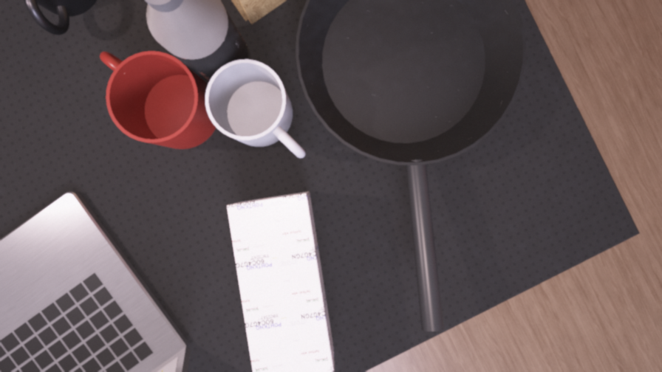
range to the mug at x=157, y=100 (mm): 470
farther object (the spot at x=110, y=119 | the box at x=281, y=284): spot at x=110, y=119
distance from camera to the spot at x=12, y=88 (mm): 472
the spot at x=339, y=350 camera depth (mm): 479
viewer distance to the spot at x=243, y=343 (mm): 478
farther item, the spot at x=558, y=91 vs the spot at x=578, y=335: spot at x=578, y=335
